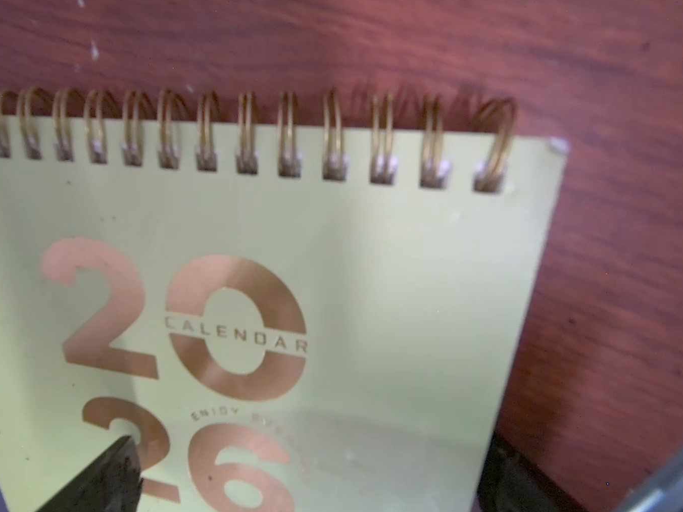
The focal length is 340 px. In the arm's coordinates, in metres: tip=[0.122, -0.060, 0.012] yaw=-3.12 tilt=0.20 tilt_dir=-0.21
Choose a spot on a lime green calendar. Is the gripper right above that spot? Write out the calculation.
Lime green calendar: pixel (311, 327)
Spot straight below the gripper: (314, 456)
Error right in the image ~ -0.001 m
Error up in the image ~ 0.041 m
Image right, in the arm's axes = (cos(yaw), sin(yaw)) = (cos(-3.12), sin(-3.12)) = (-1.000, -0.022)
Image up, in the arm's axes = (-sin(yaw), cos(yaw)) = (0.022, -1.000)
Move = error right * image right + error up * image up = -0.001 * (-1.000, -0.022) + 0.041 * (0.022, -1.000) = (0.002, -0.041) m
Target = tip + move = (0.122, -0.060) + (0.002, -0.041) = (0.124, -0.101) m
Length of the move = sqrt(0.002**2 + (-0.041)**2) = 0.041 m
Lined up (within 0.02 m)? 0.041 >= 0.02, so no
